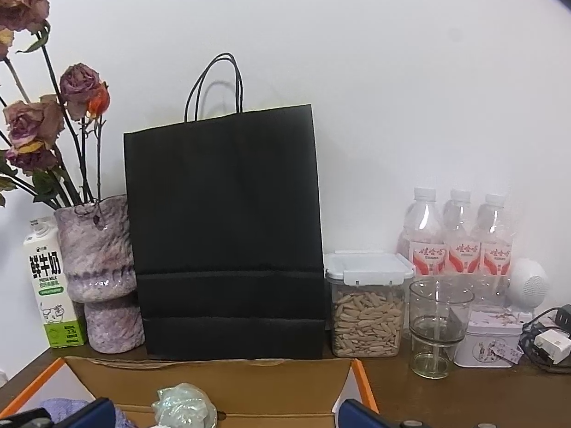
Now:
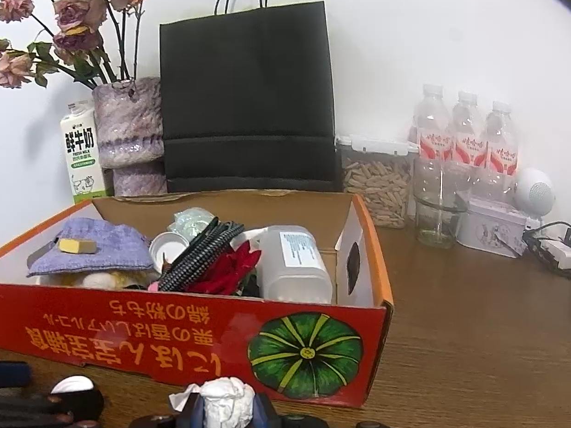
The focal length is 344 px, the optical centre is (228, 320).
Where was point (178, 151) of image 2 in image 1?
[153, 289]
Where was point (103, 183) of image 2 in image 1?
[73, 313]
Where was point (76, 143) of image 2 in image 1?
[42, 268]
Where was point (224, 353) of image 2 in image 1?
out of view
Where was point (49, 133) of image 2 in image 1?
[13, 245]
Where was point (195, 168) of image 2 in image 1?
[172, 307]
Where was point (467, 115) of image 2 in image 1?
[460, 215]
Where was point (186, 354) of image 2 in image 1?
out of view
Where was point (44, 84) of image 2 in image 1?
[2, 203]
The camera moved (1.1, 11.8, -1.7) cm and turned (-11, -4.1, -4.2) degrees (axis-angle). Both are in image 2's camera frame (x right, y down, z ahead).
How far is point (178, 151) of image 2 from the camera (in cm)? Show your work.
Same point in image 1: (153, 289)
Lens distortion: too large to triangulate
Estimated depth ≈ 47.9 cm
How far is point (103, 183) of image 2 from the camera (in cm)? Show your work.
Same point in image 1: (73, 313)
Lens distortion: too large to triangulate
Estimated depth ≈ 57.7 cm
